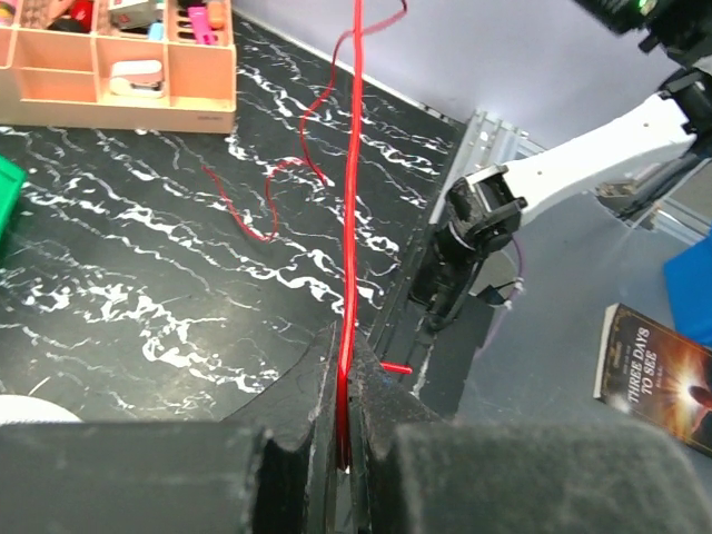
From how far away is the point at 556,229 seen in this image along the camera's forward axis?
749 millimetres

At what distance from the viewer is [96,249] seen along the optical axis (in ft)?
1.757

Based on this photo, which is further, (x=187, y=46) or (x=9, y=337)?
(x=187, y=46)

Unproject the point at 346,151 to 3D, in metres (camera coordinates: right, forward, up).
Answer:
(-0.014, 0.700, 0.167)

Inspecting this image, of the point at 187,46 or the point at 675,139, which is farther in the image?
the point at 187,46

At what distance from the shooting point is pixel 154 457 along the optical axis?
31mm

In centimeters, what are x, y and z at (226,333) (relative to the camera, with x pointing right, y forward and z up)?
(-14.5, 53.4, -7.4)

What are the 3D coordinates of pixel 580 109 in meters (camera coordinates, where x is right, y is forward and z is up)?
(0.346, 0.745, 0.243)

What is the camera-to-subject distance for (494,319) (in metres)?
0.642

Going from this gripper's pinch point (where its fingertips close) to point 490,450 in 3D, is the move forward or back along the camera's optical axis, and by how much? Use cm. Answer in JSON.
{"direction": "back", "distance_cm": 11.7}

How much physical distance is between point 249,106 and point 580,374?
0.589 m

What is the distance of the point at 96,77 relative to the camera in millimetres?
568

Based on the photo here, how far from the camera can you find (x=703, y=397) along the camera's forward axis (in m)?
0.667

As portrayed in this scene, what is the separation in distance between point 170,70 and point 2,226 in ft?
0.916

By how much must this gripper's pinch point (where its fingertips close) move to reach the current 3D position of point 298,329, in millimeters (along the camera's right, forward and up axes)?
(-62, 411, -54)

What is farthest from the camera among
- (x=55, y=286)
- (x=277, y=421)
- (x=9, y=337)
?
(x=55, y=286)

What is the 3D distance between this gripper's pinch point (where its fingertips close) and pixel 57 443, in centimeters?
11.9

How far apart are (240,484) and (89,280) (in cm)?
56.4

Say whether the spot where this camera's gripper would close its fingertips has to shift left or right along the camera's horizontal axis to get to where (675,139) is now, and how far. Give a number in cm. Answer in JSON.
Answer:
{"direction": "right", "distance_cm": 33.6}

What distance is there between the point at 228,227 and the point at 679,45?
1.553 feet

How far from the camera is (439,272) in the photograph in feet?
2.022

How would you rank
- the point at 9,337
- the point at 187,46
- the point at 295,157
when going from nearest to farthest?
the point at 9,337, the point at 187,46, the point at 295,157

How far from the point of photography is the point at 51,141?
0.581 m

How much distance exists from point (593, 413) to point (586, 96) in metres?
0.460

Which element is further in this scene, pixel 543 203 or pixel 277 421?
pixel 543 203

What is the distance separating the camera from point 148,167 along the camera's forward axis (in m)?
0.602

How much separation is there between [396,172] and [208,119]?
0.271 m
